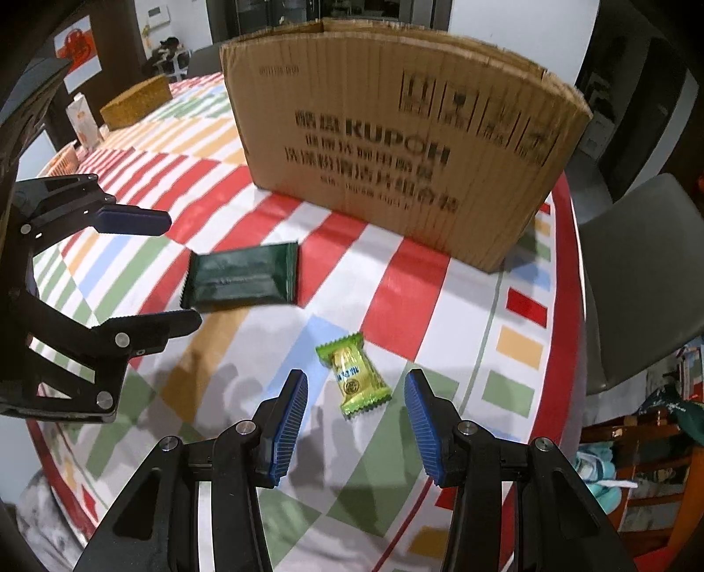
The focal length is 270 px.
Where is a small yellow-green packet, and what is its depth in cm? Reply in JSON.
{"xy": [363, 388], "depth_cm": 14.7}
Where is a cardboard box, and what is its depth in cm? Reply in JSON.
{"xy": [436, 137], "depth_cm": 11.9}
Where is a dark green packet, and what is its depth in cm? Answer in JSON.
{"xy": [258, 275], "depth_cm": 18.2}
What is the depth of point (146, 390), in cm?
14.6
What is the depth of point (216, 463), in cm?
5.9
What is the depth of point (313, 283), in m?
0.187
